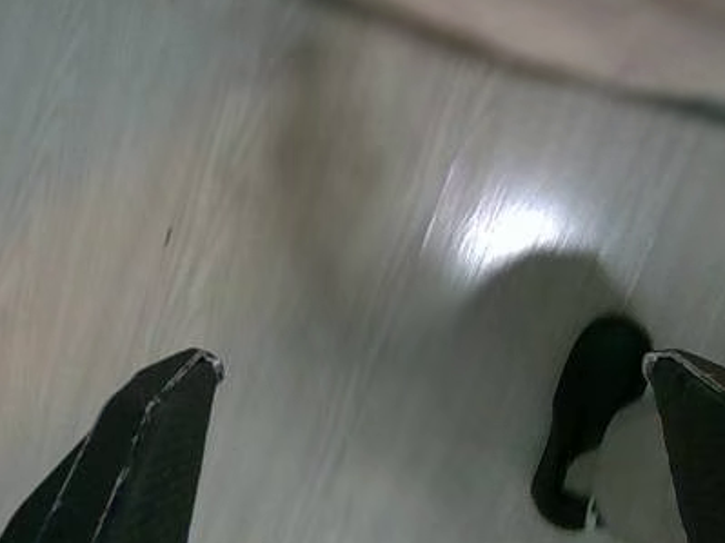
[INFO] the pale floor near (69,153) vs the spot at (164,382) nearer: the spot at (164,382)
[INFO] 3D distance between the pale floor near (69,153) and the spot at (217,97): 15.7 centimetres
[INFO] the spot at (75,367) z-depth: 72.5 centimetres
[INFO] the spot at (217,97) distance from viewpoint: 68.7 centimetres
